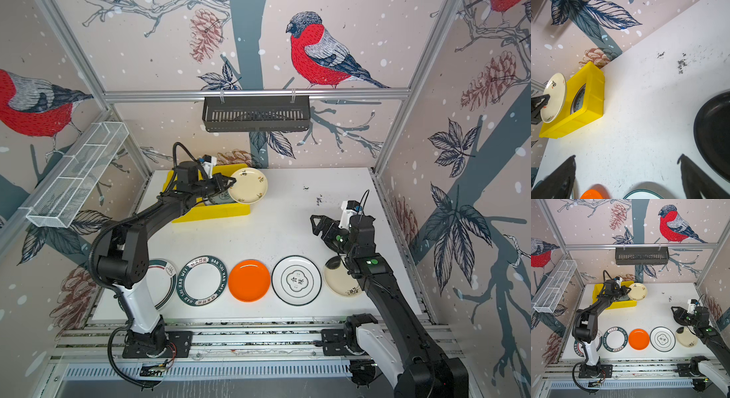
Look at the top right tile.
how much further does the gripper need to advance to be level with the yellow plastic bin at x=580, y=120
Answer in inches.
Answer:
12.1 inches from the fingertips.
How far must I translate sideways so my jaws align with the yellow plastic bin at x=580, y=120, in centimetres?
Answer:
For the yellow plastic bin at x=580, y=120: 19.3 centimetres left.
